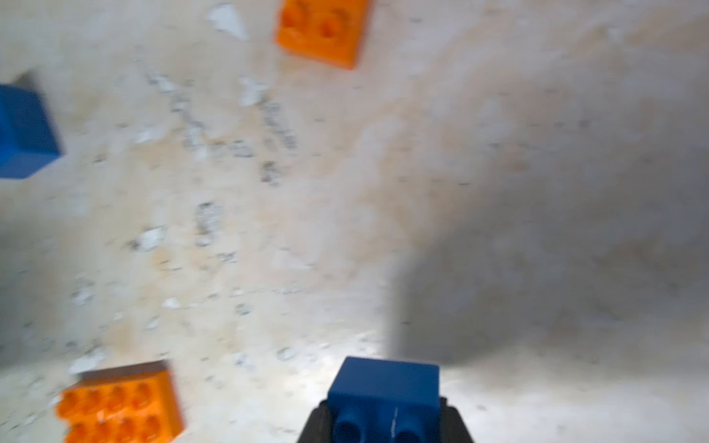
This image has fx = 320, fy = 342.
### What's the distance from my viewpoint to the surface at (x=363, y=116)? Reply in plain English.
Approximately 5.1 inches.

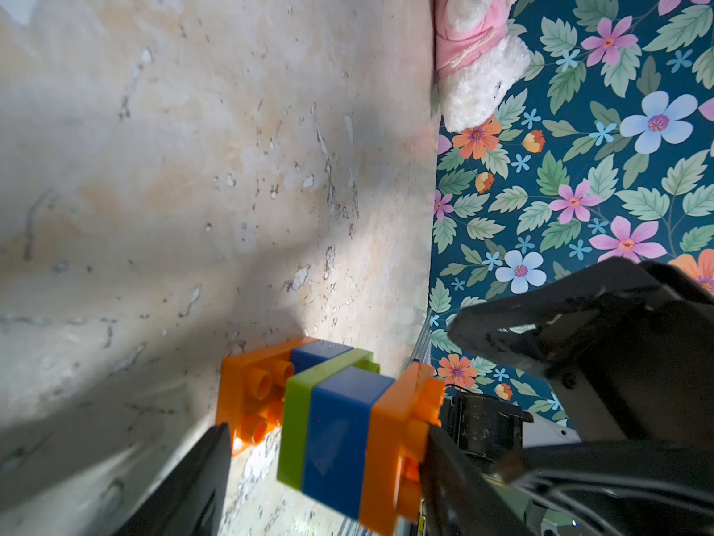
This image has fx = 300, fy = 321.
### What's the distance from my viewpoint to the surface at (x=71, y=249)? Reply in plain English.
Approximately 2.4 inches.

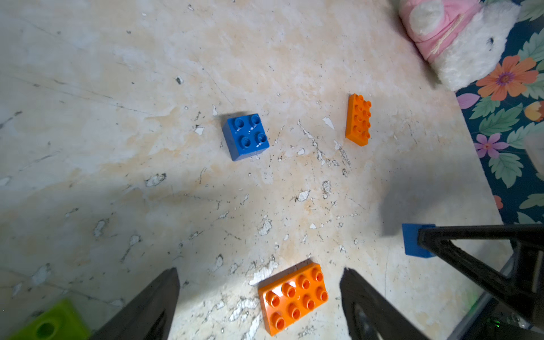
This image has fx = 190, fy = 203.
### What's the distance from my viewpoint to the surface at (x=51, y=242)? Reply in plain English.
Approximately 4.5 inches.

